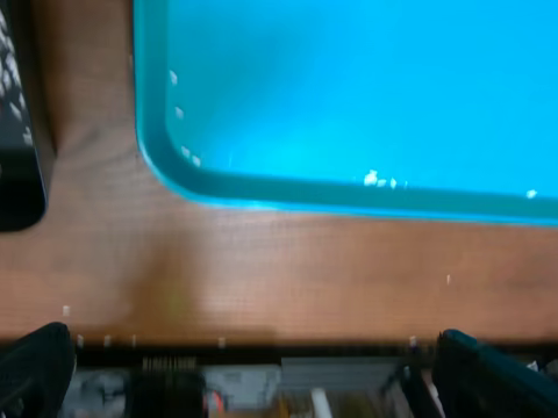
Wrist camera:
**Can you confirm the jaws are lined up with the teal tray at (424, 109) to within 2 in? Write 1 for yes and 0 for no.**
0

**How far forward, along the gripper's axis, is the teal tray at (424, 109) from the tips of the jaws? Reply in plain English.**
Something like 6.2 in.

